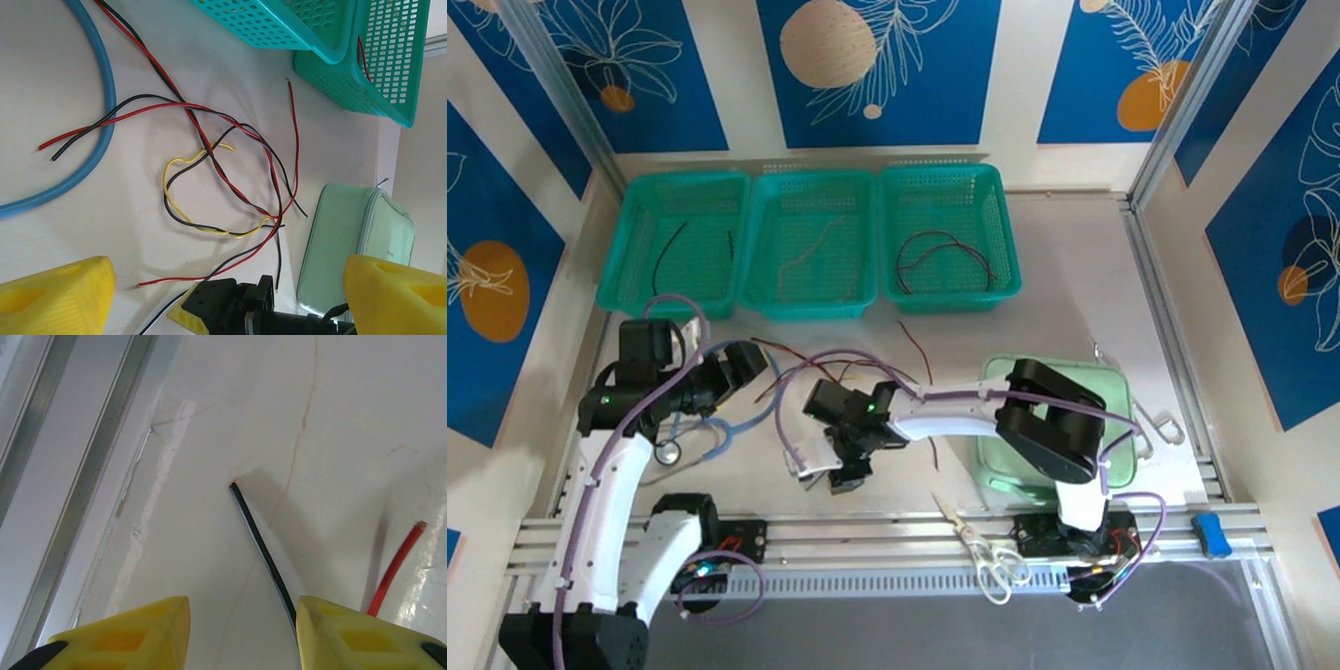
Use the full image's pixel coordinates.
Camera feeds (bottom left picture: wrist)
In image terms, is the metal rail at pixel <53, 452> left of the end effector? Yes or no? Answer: yes
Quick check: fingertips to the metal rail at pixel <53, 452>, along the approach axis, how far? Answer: Estimated 4.0 centimetres.
